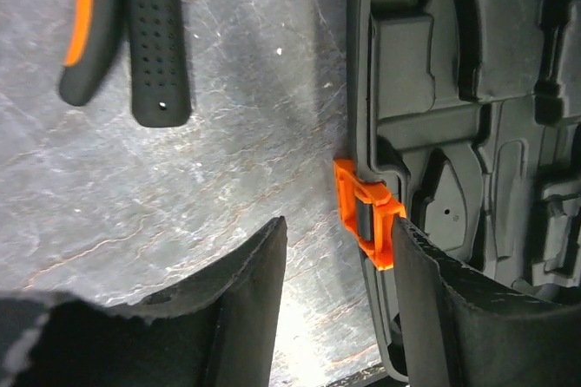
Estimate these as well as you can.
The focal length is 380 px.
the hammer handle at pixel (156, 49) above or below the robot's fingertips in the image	above
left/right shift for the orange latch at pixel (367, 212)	right by 1.3 cm
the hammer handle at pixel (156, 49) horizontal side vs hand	left
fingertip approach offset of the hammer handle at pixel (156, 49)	4.4 cm
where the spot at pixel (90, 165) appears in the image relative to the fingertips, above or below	above
